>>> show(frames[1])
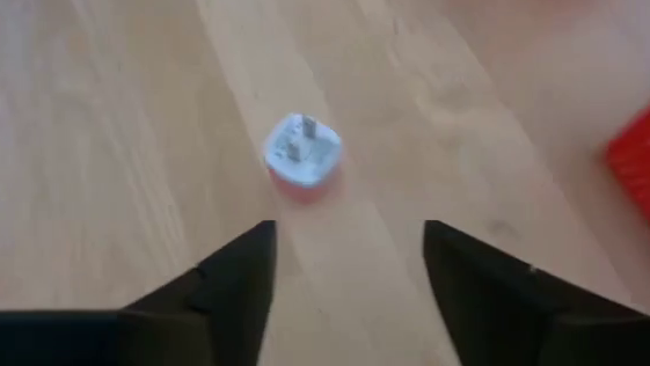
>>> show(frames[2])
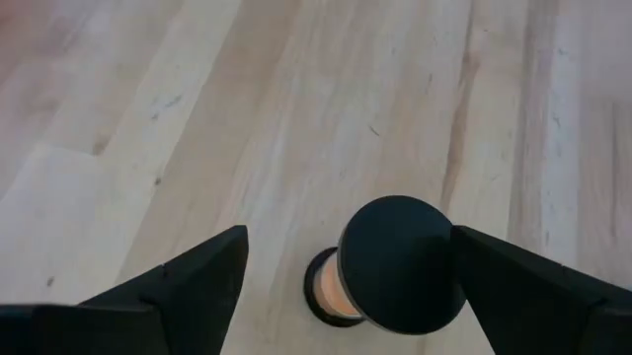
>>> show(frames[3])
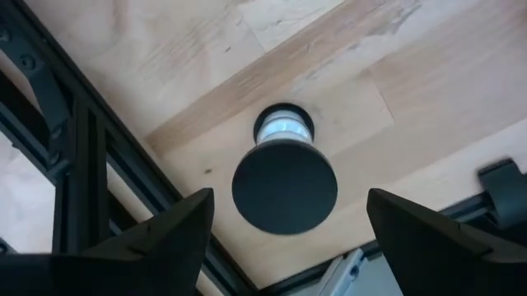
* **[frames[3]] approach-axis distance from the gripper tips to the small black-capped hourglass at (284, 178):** 0.009 m
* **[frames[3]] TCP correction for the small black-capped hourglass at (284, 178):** left 0.002 m, up 0.004 m
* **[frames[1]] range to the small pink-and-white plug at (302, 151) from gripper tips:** 0.062 m
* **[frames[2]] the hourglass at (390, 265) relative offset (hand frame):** right 0.013 m, down 0.005 m, back 0.010 m
